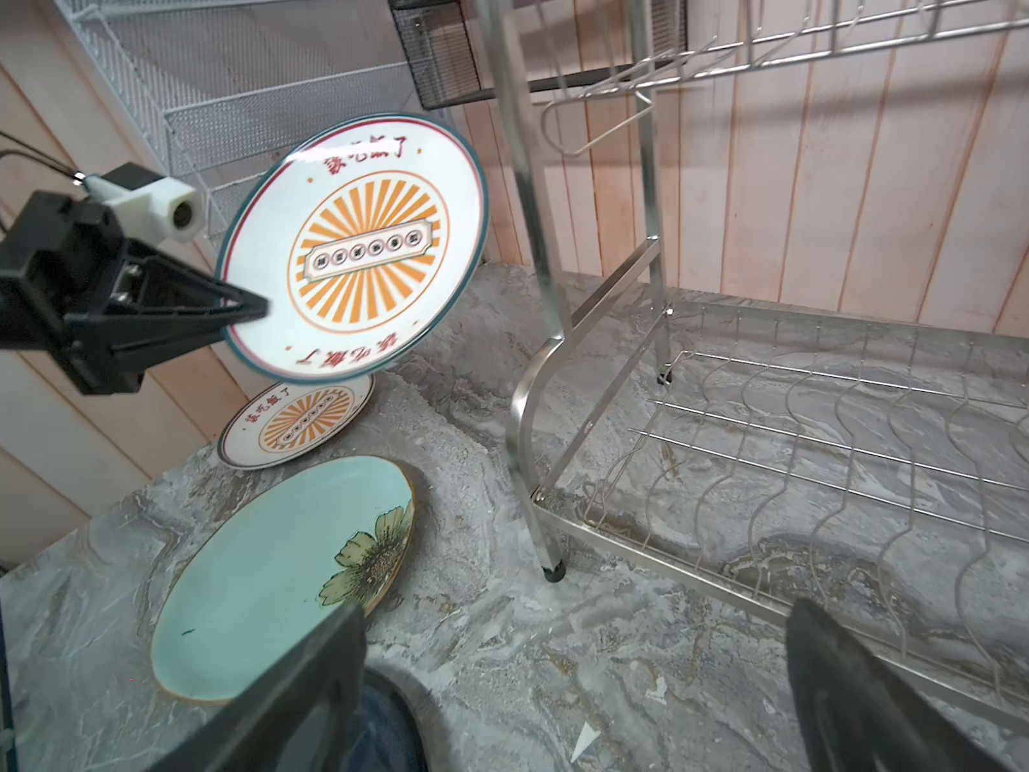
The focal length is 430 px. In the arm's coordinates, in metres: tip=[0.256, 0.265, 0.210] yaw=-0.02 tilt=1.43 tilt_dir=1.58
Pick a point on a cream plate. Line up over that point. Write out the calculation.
Cream plate: pixel (357, 231)
Where the gripper would land: below the picture
Error right in the picture ≈ -0.151 m
Error up in the picture ≈ 0.267 m
Picture right, in the arm's axes = (cos(yaw), sin(yaw)) = (cos(-0.02), sin(-0.02)) = (1.000, -0.020)
Picture up, in the arm's axes = (-sin(yaw), cos(yaw)) = (0.020, 1.000)
Move = error right × picture right + error up × picture up = -0.151 × (1.000, -0.020) + 0.267 × (0.020, 1.000) = (-0.146, 0.270) m
Target = tip + move = (0.256, 0.265) + (-0.146, 0.270) = (0.110, 0.535) m
Length of the move = √((-0.146)² + 0.270²) = 0.307 m
Lined up already (within 0.02 m)? 0.307 ≥ 0.02, so no
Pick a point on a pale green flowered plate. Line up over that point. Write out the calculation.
Pale green flowered plate: pixel (310, 548)
Where the gripper would land: below the picture
Error right in the picture ≈ -0.261 m
Error up in the picture ≈ 0.180 m
Picture right, in the arm's axes = (cos(yaw), sin(yaw)) = (cos(-0.02), sin(-0.02)) = (1.000, -0.020)
Picture up, in the arm's axes = (-sin(yaw), cos(yaw)) = (0.020, 1.000)
Move = error right × picture right + error up × picture up = -0.261 × (1.000, -0.020) + 0.180 × (0.020, 1.000) = (-0.257, 0.185) m
Target = tip + move = (0.256, 0.265) + (-0.257, 0.185) = (-0.001, 0.450) m
Length of the move = √((-0.257)² + 0.185²) = 0.317 m
Lined up already (within 0.02 m)? 0.317 ≥ 0.02, so no
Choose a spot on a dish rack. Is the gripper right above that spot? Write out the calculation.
Dish rack: pixel (837, 459)
Where the gripper would land: below the picture
Error right in the picture ≈ 0.187 m
Error up in the picture ≈ 0.205 m
Picture right, in the arm's axes = (cos(yaw), sin(yaw)) = (cos(-0.02), sin(-0.02)) = (1.000, -0.020)
Picture up, in the arm's axes = (-sin(yaw), cos(yaw)) = (0.020, 1.000)
Move = error right × picture right + error up × picture up = 0.187 × (1.000, -0.020) + 0.205 × (0.020, 1.000) = (0.191, 0.201) m
Target = tip + move = (0.256, 0.265) + (0.191, 0.201) = (0.447, 0.466) m
Length of the move = √(0.191² + 0.201²) = 0.277 m
Lined up (within 0.02 m)? 0.277 ≥ 0.02, so no
